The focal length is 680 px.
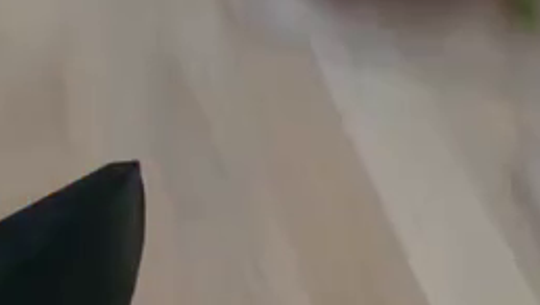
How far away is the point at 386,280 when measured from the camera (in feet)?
0.966

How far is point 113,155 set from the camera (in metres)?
0.339

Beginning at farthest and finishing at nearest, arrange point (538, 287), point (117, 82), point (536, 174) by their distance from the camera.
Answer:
point (117, 82), point (536, 174), point (538, 287)

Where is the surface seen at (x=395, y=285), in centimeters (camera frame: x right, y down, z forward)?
(5.4, 5.6, 29.3)

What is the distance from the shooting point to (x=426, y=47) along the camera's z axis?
0.390 meters

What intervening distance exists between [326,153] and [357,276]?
0.227 feet

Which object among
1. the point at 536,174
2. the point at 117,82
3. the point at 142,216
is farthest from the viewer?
the point at 117,82

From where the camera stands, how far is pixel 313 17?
0.409 m

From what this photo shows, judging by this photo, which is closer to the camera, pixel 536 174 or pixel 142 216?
pixel 142 216

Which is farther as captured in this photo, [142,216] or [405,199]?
[405,199]

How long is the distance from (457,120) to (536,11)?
0.118 metres

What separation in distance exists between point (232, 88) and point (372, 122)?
0.079 meters

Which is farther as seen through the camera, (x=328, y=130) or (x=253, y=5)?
(x=253, y=5)

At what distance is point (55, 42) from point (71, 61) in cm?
2.1

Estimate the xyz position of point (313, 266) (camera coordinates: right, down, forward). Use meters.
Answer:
(0.020, 0.049, 0.299)

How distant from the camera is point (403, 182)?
0.327m

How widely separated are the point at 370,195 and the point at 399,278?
45 millimetres

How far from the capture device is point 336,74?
0.376m

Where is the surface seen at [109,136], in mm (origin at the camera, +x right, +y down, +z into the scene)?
(-81, -9, 347)

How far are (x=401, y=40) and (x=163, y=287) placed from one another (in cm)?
20.2

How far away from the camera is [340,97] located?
0.364 m

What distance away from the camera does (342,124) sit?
1.156 feet

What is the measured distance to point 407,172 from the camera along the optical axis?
0.332m
